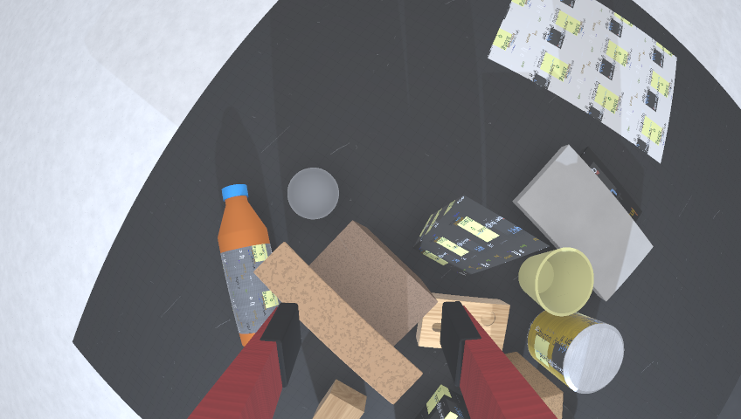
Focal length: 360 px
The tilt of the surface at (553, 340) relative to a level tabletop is 90 degrees.
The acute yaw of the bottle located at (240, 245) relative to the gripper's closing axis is 77 degrees.
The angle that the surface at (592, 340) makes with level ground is 0 degrees.
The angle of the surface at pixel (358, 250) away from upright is 90 degrees.
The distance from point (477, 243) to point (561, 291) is 165 millimeters.
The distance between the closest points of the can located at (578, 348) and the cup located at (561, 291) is 9 millimeters.
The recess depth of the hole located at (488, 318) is 3 millimeters.
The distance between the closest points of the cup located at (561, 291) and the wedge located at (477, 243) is 46 millimeters.
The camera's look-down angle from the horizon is 84 degrees.
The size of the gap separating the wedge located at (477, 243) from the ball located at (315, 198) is 97 millimeters.
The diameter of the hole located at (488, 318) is 17 millimeters.
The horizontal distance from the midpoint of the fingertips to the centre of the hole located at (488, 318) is 123 millimeters.
